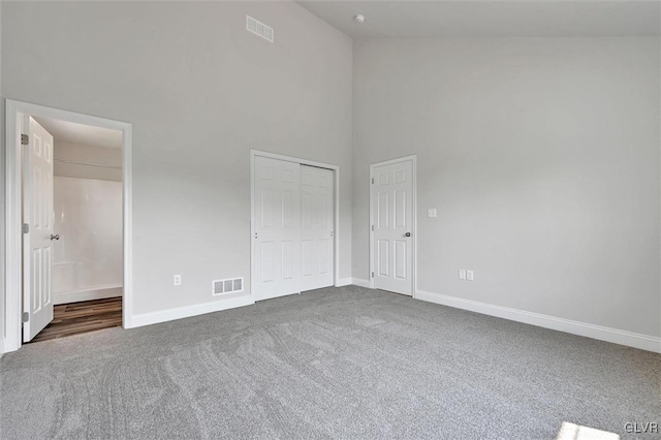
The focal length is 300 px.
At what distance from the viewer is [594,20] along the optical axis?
2.60 m

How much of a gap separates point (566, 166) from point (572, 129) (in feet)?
1.17

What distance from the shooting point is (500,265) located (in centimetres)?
340

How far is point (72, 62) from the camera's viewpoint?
273cm

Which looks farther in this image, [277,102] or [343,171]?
[343,171]

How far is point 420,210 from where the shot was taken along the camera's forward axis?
4.16 meters

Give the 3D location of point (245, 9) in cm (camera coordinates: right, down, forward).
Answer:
(-109, -269, 384)

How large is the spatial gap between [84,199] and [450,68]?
5.44m

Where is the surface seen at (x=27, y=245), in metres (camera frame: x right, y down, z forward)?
(-2.64, 0.22, 2.62)

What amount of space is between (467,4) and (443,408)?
11.9 feet

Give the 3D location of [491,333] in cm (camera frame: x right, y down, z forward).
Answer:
(153, 108, 287)

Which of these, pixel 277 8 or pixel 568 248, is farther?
pixel 277 8

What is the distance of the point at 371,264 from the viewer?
4832 mm

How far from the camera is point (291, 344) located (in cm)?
258

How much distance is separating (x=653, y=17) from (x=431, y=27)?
207 cm

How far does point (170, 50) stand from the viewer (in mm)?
3268

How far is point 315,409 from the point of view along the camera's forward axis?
1660 millimetres

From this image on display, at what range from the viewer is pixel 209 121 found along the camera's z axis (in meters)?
3.56

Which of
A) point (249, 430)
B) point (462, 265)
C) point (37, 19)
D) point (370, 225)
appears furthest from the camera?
point (370, 225)

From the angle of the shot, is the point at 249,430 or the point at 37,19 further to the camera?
the point at 37,19

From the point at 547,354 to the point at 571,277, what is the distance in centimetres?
95

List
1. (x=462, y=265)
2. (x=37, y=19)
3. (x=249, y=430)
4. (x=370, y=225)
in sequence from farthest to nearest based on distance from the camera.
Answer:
(x=370, y=225) > (x=462, y=265) > (x=37, y=19) > (x=249, y=430)

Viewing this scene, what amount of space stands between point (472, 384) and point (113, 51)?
13.7ft
